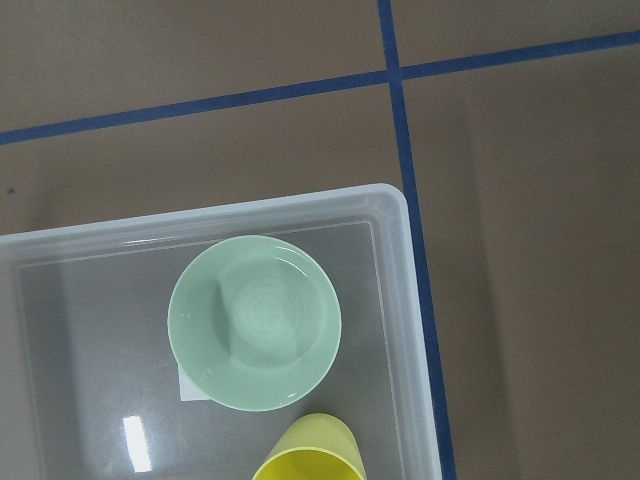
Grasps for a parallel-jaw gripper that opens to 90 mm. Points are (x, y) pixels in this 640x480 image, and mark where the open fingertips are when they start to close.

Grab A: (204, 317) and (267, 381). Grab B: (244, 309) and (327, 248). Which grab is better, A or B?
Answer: B

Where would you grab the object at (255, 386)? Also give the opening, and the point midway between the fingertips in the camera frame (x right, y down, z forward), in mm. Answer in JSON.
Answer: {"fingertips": [[197, 244], [257, 313]], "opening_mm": 68, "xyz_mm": [-70, 27, 350]}

